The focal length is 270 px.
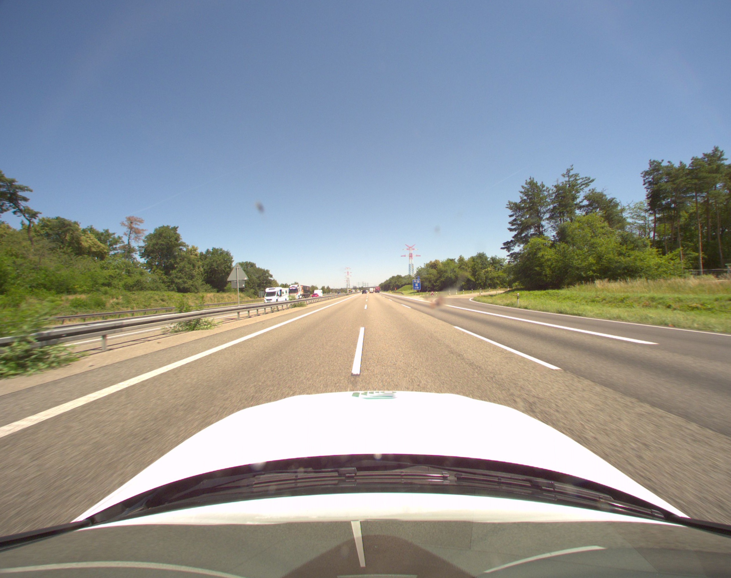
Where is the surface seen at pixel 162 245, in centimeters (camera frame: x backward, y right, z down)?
(-6724, -5116, -1003)

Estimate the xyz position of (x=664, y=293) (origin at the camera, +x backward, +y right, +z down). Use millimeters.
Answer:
(-18869, 20264, 392)

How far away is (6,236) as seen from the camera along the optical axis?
63194 mm

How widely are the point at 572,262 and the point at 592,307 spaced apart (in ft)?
74.7

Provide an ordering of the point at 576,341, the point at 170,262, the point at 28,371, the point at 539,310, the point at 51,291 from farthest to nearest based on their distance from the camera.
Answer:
the point at 170,262 > the point at 51,291 > the point at 539,310 > the point at 576,341 > the point at 28,371

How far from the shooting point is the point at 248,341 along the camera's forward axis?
8.30 meters

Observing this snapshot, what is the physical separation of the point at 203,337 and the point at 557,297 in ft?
97.9

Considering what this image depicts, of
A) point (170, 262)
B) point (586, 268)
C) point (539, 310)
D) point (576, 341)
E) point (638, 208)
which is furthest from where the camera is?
point (170, 262)

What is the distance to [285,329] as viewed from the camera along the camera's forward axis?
10.9 m

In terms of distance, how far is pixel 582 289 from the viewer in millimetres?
28566

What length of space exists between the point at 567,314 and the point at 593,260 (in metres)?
22.4

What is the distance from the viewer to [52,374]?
5265 millimetres

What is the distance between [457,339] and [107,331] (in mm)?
9819

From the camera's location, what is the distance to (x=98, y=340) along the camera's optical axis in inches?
296

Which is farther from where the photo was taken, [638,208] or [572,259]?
[638,208]

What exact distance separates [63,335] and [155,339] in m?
2.96

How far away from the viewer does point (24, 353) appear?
547cm

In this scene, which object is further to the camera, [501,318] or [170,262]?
[170,262]

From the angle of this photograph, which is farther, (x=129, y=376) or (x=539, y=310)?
(x=539, y=310)

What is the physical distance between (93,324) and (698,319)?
2048cm

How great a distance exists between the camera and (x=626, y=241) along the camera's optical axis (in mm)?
31071

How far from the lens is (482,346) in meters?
7.25

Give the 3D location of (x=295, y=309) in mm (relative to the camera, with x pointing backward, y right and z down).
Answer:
(-22703, -6188, 1807)
